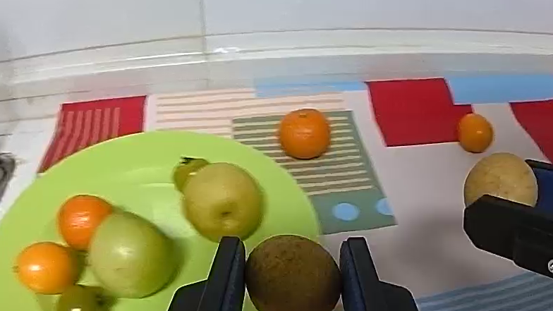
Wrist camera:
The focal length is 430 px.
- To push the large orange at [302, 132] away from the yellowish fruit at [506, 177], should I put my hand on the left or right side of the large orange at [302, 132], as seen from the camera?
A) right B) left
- A
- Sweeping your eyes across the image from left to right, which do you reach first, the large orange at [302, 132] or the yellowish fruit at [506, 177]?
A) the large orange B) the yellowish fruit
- A
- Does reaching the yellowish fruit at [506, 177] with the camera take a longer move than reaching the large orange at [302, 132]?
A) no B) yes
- A
